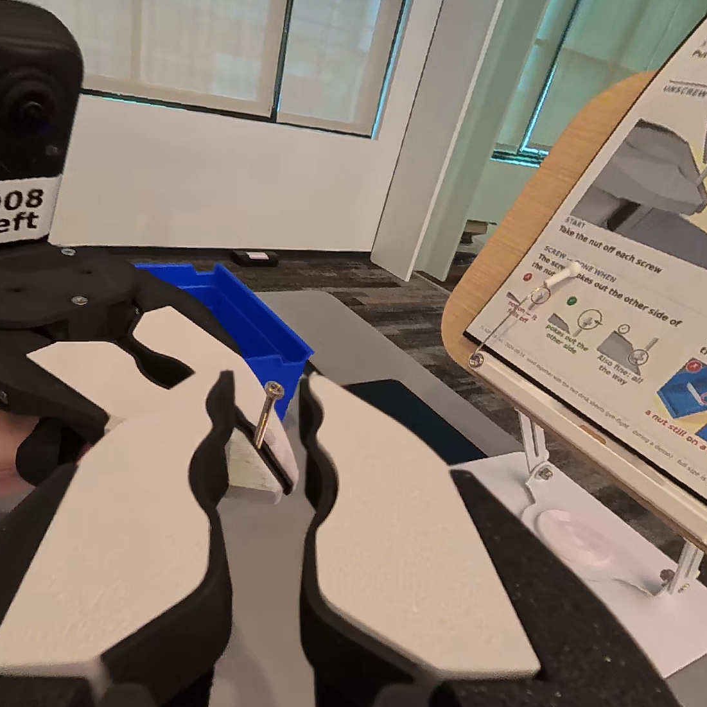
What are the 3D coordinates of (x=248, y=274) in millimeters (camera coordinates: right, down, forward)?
(-660, -445, 3077)

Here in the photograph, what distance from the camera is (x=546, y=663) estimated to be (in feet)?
0.208

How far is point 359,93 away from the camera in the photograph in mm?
3387

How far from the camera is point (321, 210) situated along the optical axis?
11.527ft

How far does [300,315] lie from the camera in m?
0.782

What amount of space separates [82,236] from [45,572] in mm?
3029

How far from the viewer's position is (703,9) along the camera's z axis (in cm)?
485.5

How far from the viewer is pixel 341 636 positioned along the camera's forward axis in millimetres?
64

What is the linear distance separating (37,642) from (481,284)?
445 mm

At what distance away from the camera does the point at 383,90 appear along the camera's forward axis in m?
3.473

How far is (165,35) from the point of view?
102.50 inches

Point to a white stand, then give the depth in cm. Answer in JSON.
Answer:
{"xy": [675, 610], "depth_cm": 43.8}

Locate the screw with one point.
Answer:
[266, 418]

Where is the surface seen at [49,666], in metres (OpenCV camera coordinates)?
(-0.036, 0.037, 0.052)

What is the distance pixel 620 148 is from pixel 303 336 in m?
0.412

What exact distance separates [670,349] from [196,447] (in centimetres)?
34.6
